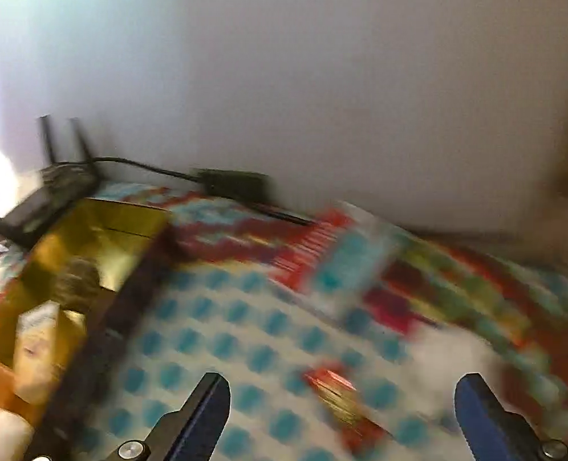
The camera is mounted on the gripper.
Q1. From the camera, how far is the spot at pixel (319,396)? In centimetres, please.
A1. 22.1 cm

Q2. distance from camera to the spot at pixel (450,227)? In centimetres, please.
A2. 30.4 cm

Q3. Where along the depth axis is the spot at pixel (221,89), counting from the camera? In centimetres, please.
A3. 32.9 cm

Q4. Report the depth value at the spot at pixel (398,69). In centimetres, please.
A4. 24.4 cm

